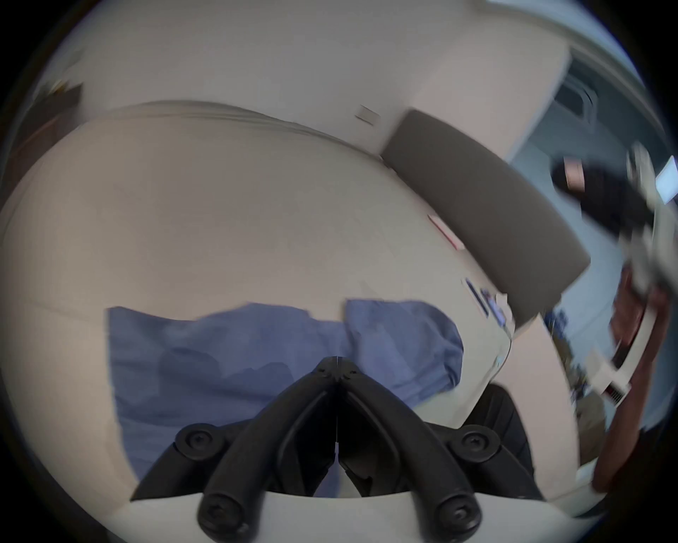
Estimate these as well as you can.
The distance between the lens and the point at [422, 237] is 649 millimetres.
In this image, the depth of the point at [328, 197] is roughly 495 millimetres.
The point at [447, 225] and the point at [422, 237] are 498 millimetres apart.
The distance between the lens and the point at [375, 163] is 1165 millimetres.
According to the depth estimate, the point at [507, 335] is 560 millimetres from the camera.
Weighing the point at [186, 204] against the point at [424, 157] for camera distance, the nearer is the point at [186, 204].
